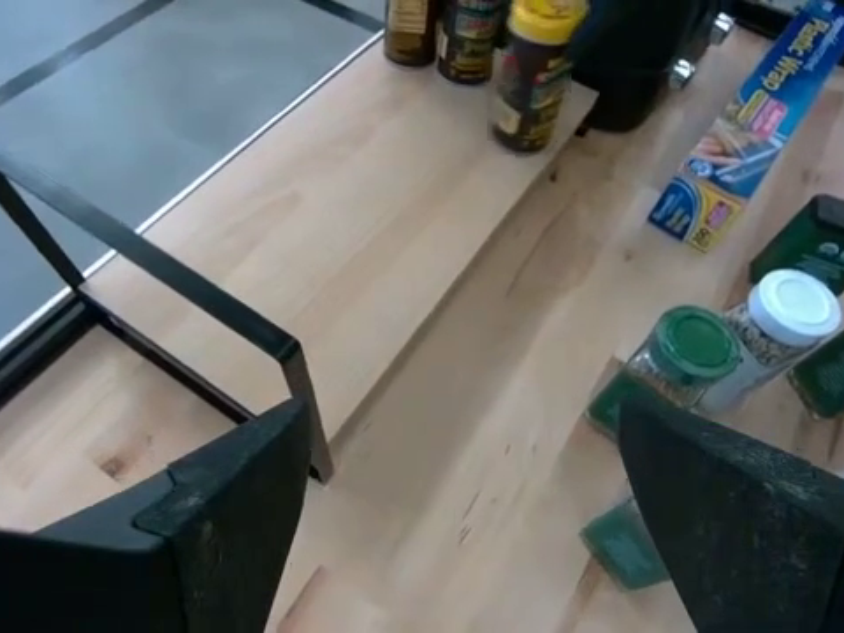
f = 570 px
Q: If a tag for the gripper must sit beside it facing away from the white-lidded jar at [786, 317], should it go on the gripper's left or right side?
A: left
Q: Someone facing the camera is told to glance toward the white-lidded jar. With 12 o'clock straight ahead, should they glance nearer 9 o'clock or 3 o'clock?
A: 9 o'clock
